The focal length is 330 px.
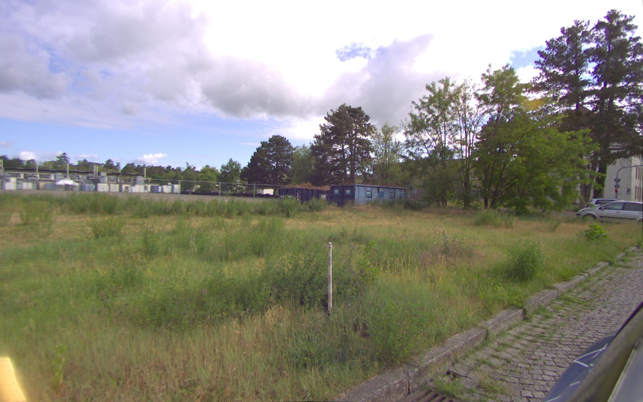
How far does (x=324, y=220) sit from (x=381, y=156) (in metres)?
45.9

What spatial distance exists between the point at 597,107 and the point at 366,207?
31.3m

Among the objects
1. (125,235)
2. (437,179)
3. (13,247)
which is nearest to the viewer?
(13,247)

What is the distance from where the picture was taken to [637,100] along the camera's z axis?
3531 cm

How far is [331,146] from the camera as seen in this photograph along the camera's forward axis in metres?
62.7

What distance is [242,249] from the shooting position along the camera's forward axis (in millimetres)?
6472

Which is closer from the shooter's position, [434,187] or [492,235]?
[492,235]

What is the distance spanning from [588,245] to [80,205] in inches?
729

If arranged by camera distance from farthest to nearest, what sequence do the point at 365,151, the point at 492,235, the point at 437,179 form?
the point at 365,151 → the point at 437,179 → the point at 492,235

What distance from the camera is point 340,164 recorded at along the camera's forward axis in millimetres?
59262

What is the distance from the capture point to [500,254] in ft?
24.0

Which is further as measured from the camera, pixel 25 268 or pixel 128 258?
pixel 128 258

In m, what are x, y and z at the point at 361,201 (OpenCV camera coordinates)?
(3.15, 0.28, 23.82)

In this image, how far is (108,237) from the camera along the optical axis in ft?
25.0

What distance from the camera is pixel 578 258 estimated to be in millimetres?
7404

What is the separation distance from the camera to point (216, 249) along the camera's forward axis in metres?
6.66

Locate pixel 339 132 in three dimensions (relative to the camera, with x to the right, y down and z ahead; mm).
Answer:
(4172, -11946, 63495)

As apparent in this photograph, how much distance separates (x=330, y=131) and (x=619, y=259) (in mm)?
63684

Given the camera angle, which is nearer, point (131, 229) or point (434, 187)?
point (131, 229)

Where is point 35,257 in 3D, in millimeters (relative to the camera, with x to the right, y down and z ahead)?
(-5104, 1047, 6024)

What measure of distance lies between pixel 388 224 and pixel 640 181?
66.4 meters

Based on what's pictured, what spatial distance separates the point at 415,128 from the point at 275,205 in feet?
46.5

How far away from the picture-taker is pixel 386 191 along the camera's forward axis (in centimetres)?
2594
